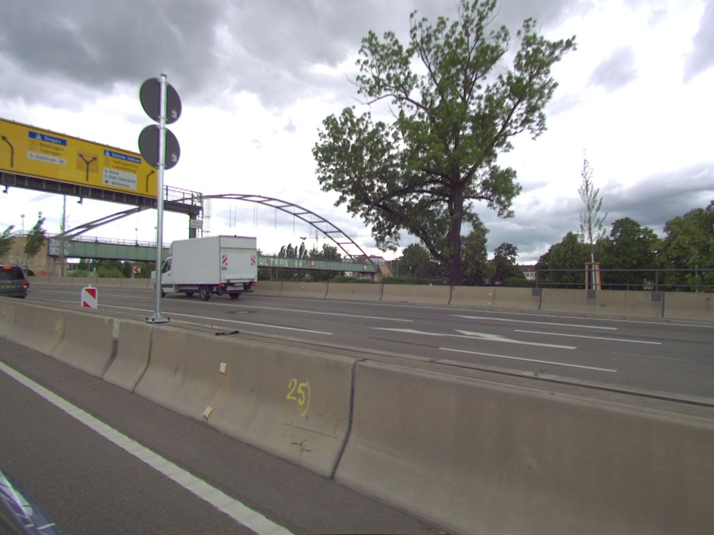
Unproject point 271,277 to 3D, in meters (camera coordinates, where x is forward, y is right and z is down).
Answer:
(21.60, -4.13, 0.50)

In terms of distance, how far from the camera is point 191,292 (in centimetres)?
2350

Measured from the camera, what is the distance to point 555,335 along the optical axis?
962 centimetres

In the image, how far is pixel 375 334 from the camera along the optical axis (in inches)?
402

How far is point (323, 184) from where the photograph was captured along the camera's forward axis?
83.0ft

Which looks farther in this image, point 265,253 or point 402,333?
point 265,253

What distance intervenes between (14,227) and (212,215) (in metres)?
32.2

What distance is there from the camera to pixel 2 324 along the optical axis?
1064 cm

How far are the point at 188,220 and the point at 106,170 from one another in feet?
19.8

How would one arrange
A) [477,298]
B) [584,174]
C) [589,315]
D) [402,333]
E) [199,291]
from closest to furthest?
[402,333] < [589,315] < [477,298] < [584,174] < [199,291]

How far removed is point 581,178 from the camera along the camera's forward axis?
20.2 m

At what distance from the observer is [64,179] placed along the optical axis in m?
23.9

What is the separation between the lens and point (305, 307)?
1753cm

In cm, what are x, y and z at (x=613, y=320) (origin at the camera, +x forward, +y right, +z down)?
(1230, 714, 145)

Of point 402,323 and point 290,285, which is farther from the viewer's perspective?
point 290,285

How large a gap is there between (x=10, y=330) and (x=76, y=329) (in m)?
3.97

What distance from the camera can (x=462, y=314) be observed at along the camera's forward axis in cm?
1425

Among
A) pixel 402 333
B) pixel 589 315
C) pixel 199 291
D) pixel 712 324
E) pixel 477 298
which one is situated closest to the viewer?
pixel 402 333

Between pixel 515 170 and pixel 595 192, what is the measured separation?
6.76 metres

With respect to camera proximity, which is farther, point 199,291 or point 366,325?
point 199,291

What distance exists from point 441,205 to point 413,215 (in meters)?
4.95

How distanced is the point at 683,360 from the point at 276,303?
15.4 meters

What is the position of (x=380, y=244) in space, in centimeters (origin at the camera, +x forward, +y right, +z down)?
(3266, 179, -160)
